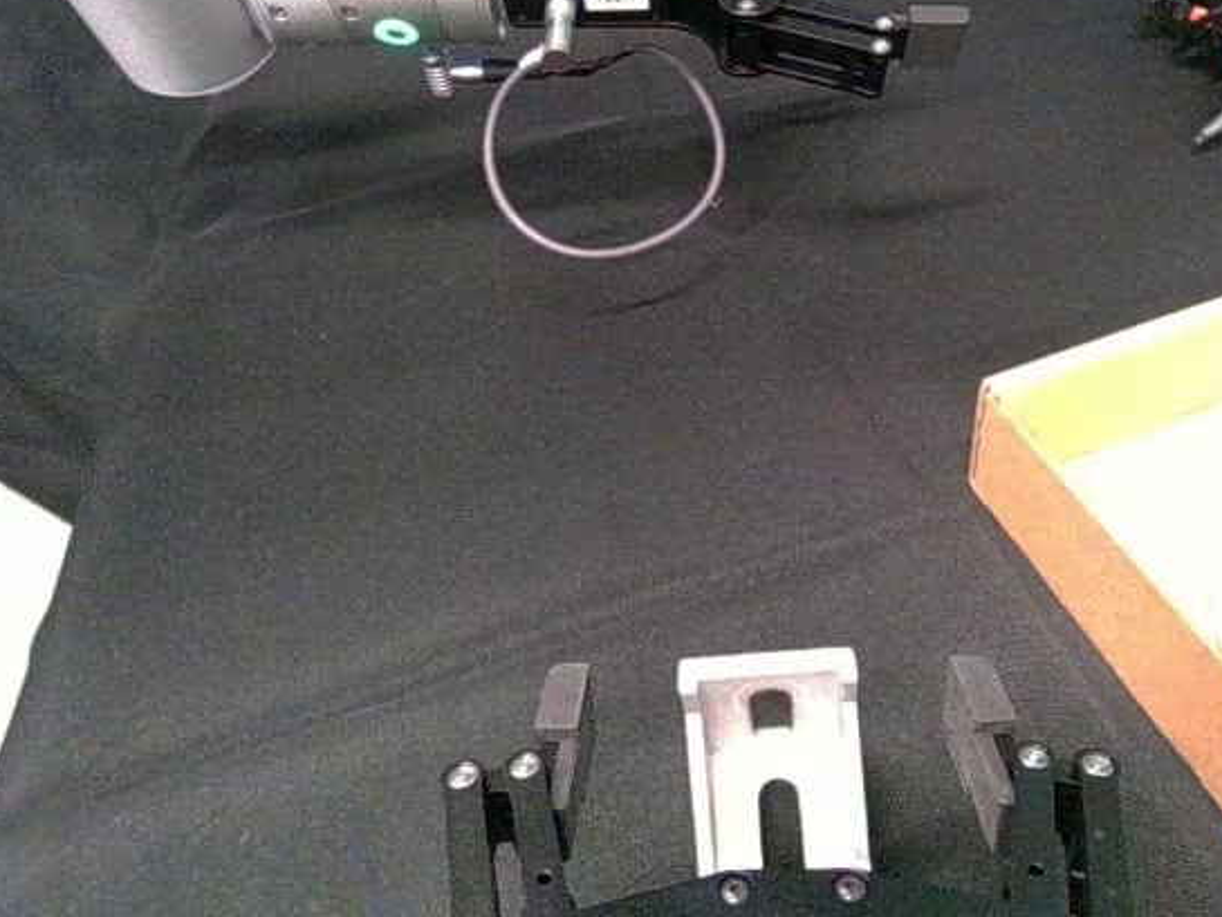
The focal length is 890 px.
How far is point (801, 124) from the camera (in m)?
0.42
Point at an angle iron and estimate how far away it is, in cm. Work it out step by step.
Pixel: (767, 756)
Endpoints: (688, 770), (862, 758)
Size in pixels = sqrt((862 - 688)^2 + (770 - 758)^2) = 174 px
Actual size ≈ 3.5 cm
Distance from the camera = focal length * actual size / size in pixels = 890 * 3.5 / 174 = 17.9 cm
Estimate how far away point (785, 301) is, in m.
0.33
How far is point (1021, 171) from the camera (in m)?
0.38
